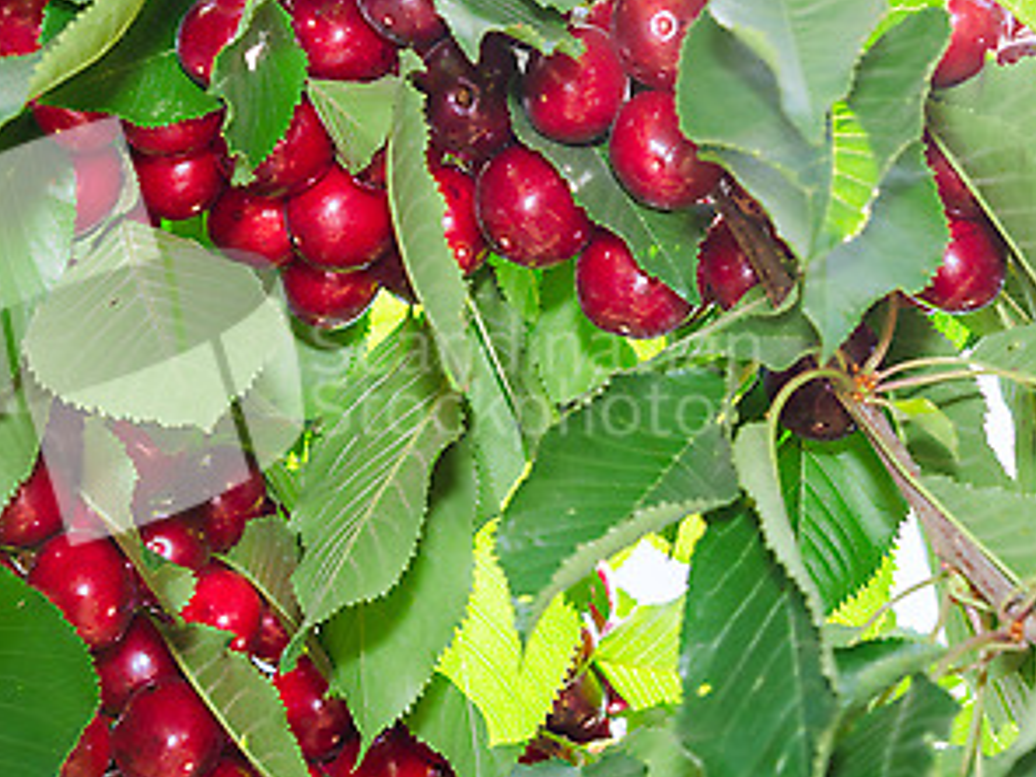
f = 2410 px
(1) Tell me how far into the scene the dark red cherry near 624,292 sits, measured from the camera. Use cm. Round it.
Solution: 46cm.
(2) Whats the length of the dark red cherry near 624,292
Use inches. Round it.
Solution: 1in.
